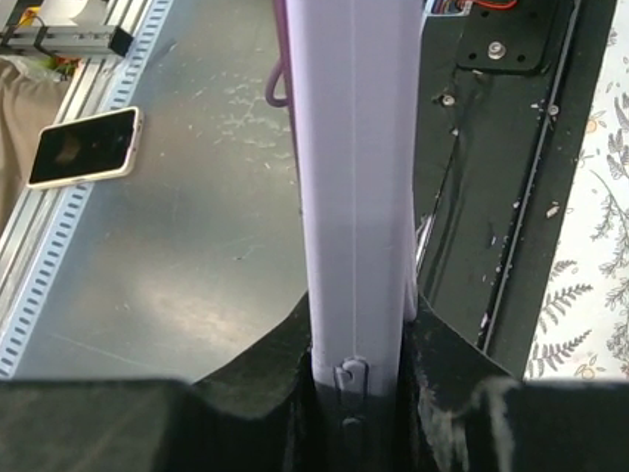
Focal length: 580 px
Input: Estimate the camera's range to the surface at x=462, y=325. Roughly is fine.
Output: Somewhere near 41 centimetres.
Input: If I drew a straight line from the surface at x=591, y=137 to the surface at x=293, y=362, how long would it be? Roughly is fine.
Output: Close to 38 centimetres.
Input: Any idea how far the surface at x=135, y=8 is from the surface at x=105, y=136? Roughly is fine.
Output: They're about 18 centimetres apart.
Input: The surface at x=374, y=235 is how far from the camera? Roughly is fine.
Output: It's roughly 7 centimetres from the lens.
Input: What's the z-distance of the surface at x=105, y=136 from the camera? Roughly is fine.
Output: 66 centimetres from the camera.
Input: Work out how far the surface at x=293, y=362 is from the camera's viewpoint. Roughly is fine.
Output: About 9 centimetres.
